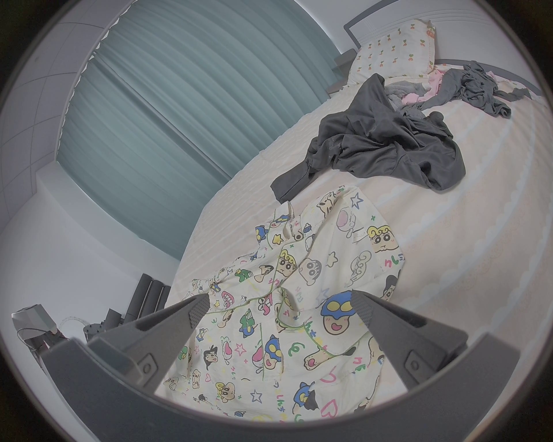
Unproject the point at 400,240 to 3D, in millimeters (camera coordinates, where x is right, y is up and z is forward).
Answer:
(166, -26, 163)

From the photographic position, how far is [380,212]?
20.5 cm

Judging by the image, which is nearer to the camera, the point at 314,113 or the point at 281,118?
the point at 314,113

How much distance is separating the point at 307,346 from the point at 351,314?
0.222 ft

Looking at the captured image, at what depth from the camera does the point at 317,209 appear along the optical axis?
0.252m

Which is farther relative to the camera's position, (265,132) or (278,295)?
(265,132)

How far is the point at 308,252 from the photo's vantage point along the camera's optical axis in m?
0.252

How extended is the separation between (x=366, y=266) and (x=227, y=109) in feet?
4.979

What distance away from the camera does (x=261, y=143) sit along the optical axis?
1.335 m

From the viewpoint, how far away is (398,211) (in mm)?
183

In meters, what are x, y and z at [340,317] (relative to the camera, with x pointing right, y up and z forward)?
(0.068, -0.103, 0.135)

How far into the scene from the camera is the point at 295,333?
6.20 inches

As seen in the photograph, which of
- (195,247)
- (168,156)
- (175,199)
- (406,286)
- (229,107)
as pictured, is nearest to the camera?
(406,286)

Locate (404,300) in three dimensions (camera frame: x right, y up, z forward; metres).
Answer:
(0.144, -0.090, 0.123)

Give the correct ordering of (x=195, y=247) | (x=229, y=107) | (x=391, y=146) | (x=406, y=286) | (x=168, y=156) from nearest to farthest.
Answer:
(x=406, y=286)
(x=391, y=146)
(x=195, y=247)
(x=229, y=107)
(x=168, y=156)

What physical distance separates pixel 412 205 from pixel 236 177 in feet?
3.768

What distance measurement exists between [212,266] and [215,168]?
1.221 metres

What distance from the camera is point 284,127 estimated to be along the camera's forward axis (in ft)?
4.156

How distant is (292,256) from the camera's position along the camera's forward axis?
25.7 cm

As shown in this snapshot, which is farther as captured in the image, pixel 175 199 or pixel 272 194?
pixel 175 199

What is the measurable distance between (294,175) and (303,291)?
0.283 m

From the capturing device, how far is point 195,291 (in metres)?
0.410

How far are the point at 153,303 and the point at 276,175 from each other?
221.6 cm
